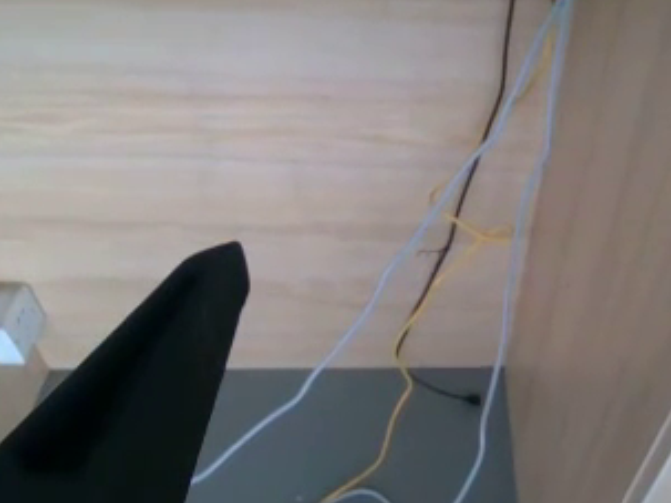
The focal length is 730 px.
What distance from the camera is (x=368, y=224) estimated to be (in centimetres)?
93.8

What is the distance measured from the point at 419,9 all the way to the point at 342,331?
0.513 m

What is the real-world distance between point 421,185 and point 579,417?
0.346 metres

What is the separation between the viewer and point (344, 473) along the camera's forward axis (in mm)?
1039

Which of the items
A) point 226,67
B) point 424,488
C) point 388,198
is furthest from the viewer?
point 424,488

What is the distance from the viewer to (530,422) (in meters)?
0.895

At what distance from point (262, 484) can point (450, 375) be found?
1.028 feet

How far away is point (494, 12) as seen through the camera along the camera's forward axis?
71.7 cm

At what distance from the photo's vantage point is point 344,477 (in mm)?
1037

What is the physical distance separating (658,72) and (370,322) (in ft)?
2.161

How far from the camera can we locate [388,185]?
887 millimetres

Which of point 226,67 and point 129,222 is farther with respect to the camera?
point 129,222

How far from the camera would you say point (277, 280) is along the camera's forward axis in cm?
102.7

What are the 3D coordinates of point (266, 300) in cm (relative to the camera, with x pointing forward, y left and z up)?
(106.7, 9.2, -7.3)

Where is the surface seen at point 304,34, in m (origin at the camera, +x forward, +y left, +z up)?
(0.767, 0.028, 0.213)

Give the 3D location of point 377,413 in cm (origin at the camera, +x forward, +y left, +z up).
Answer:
(109.0, -6.3, -24.3)

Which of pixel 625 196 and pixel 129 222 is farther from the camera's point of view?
pixel 129 222

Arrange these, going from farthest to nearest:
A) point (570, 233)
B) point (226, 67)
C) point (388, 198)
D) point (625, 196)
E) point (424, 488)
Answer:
point (424, 488), point (388, 198), point (226, 67), point (570, 233), point (625, 196)

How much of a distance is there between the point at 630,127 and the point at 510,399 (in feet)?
2.005

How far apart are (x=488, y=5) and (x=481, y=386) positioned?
0.594 m

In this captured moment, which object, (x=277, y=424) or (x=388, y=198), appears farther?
(x=277, y=424)

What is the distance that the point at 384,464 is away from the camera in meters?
1.043

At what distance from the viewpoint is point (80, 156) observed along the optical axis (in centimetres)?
90.8
